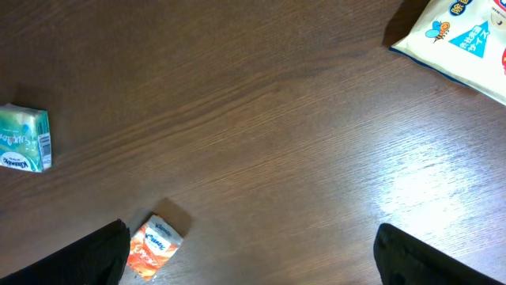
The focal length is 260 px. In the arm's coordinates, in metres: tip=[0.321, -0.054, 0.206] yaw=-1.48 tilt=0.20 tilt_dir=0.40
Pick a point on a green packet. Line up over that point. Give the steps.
Green packet: at (25, 138)
Going straight down, the gripper lands at: (263, 129)
Offset right in the image ≈ -0.278 m
Offset up in the image ≈ -0.010 m
Image right, in the arm's axes = (cos(yaw), sin(yaw)) = (cos(-1.48), sin(-1.48)) = (0.091, -0.996)
Image up, in the arm's axes = (-sin(yaw), cos(yaw)) = (0.996, 0.091)
Move = offset right · image right + offset up · image up = -0.278 · (0.091, -0.996) + (-0.010) · (0.996, 0.091) = (-0.035, 0.276) m
Target = tip + move = (0.321, -0.054) + (-0.035, 0.276) = (0.286, 0.222) m
Length of the move = √((-0.035)² + 0.276²) = 0.278 m
Lined up before the move (within 0.02 m)? 0.278 ≥ 0.02, so no
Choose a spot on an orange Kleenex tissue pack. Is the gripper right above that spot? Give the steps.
Orange Kleenex tissue pack: at (155, 241)
Going straight down, the gripper lands at: (263, 129)
Offset right in the image ≈ -0.139 m
Offset up in the image ≈ -0.149 m
Image right, in the arm's axes = (cos(yaw), sin(yaw)) = (cos(-1.48), sin(-1.48)) = (0.091, -0.996)
Image up, in the arm's axes = (-sin(yaw), cos(yaw)) = (0.996, 0.091)
Move = offset right · image right + offset up · image up = -0.139 · (0.091, -0.996) + (-0.149) · (0.996, 0.091) = (-0.161, 0.125) m
Target = tip + move = (0.321, -0.054) + (-0.161, 0.125) = (0.160, 0.071) m
Length of the move = √((-0.161)² + 0.125²) = 0.204 m
Lined up (within 0.02 m)? 0.204 ≥ 0.02, so no
